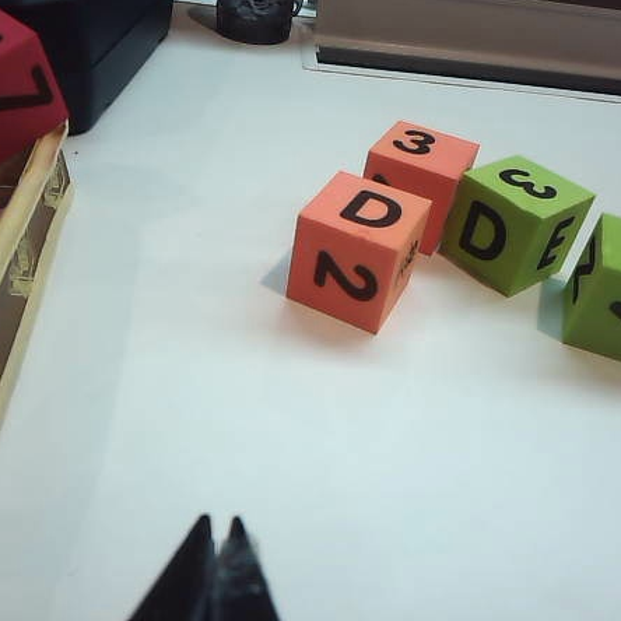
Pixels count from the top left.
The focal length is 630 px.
[request] narrower than 10 centimetres, the green block near <518, 214>?
[reply] Yep.
[request] Find which of the green block near <518, 214> and the black mug lies farther from the camera.
[reply] The black mug.
